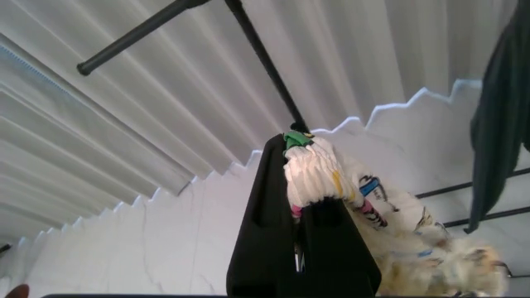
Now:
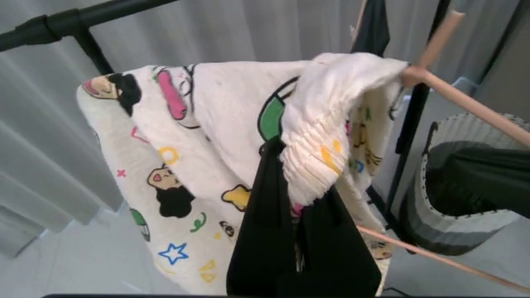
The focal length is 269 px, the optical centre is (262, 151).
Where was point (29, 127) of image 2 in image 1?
[182, 93]
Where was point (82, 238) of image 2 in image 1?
[220, 186]
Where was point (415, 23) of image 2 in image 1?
out of view
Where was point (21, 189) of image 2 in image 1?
[178, 144]
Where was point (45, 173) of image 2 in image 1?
[194, 131]
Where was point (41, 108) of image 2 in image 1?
[189, 75]
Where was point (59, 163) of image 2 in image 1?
[203, 122]
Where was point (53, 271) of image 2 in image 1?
[202, 210]
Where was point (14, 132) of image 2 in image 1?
[173, 97]
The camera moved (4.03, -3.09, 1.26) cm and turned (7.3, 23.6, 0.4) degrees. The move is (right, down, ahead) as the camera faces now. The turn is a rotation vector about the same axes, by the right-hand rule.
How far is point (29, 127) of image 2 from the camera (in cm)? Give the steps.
Match in image 1: (182, 93)
Lens distortion: small
With the camera's turn undone = (182, 93) rotated by (-7.3, -23.6, -0.4) degrees = (38, 120)
Disparity in x = 38 − 29 = 9 px, too small to triangulate
Depth by eye ≈ 108.5 cm
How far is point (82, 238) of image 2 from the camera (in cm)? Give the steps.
Match in image 1: (220, 186)
Lens distortion: small
With the camera's turn undone = (220, 186) rotated by (-7.3, -23.6, -0.4) degrees = (88, 232)
Disparity in x = 88 − 82 = 6 px, too small to triangulate
Depth by eye ≈ 144.4 cm
